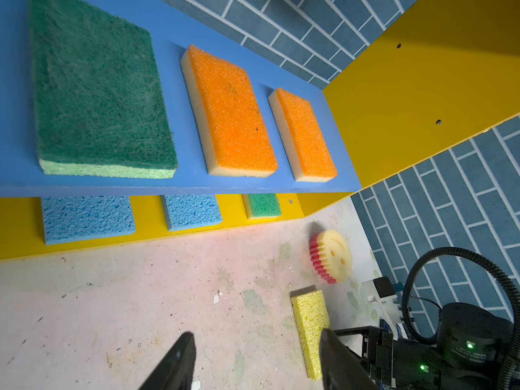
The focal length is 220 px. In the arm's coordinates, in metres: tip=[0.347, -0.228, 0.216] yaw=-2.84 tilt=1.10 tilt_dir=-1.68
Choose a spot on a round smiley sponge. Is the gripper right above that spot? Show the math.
Round smiley sponge: at (332, 254)
Going straight down, the gripper lands at: (134, 341)
Gap right in the image ~ 0.343 m
Gap up in the image ~ 0.147 m
Image right, in the arm's axes = (cos(yaw), sin(yaw)) = (cos(-2.84), sin(-2.84)) = (-0.955, -0.297)
Image up, in the arm's axes = (-sin(yaw), cos(yaw)) = (0.297, -0.955)
Move = gap right * image right + gap up * image up = 0.343 * (-0.955, -0.297) + 0.147 * (0.297, -0.955) = (-0.284, -0.242) m
Goal = tip + move = (0.347, -0.228) + (-0.284, -0.242) = (0.063, -0.470) m
Distance to move = sqrt((-0.284)**2 + (-0.242)**2) = 0.373 m
Lined up (within 0.02 m)? 0.373 >= 0.02, so no
